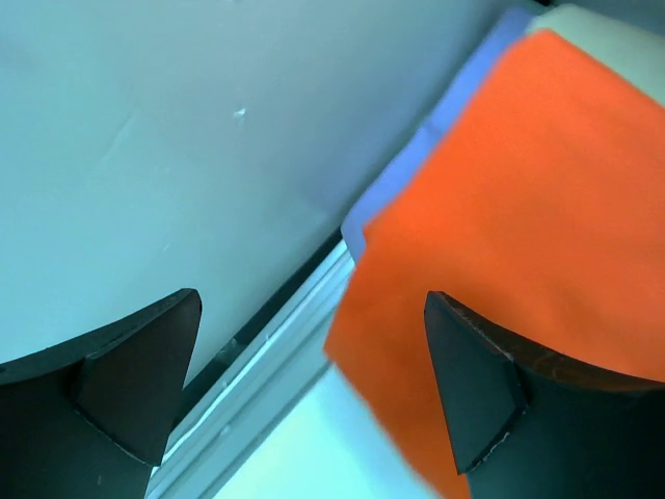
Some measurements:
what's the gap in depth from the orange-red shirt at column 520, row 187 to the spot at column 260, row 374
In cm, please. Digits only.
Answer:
16.8
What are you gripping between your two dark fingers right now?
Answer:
Nothing, they're open
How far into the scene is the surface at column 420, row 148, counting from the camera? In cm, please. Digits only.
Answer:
32.1
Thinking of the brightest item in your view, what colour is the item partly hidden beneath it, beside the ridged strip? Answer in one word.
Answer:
Blue
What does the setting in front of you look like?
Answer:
It looks like smooth, pale bluish surfaces with a ridged strip running between them.
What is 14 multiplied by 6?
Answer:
It's 84
